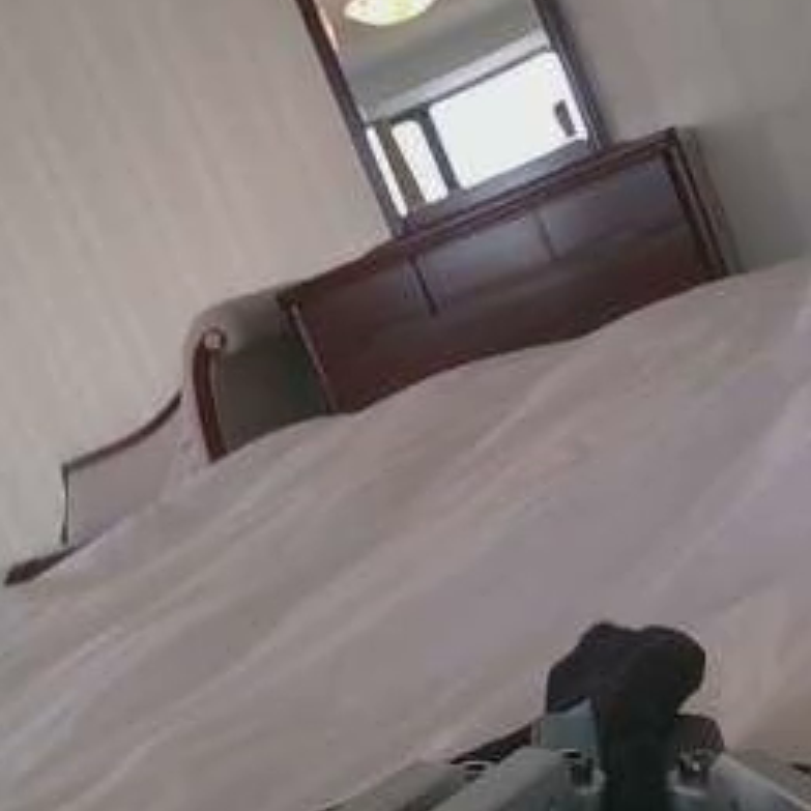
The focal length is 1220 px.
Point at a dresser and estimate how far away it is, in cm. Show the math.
Pixel: (529, 268)
Edges: (311, 358), (710, 194)
Apparent size = sqrt((710 - 311)**2 + (358 - 194)**2) = 431 px
True size ~ 116.6 cm
Distance from the camera = focal length * true size / apparent size = 1220 * 116.6 / 431 = 330.1 cm
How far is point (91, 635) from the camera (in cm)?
85.7
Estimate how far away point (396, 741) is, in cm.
46.2
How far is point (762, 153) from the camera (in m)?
3.454
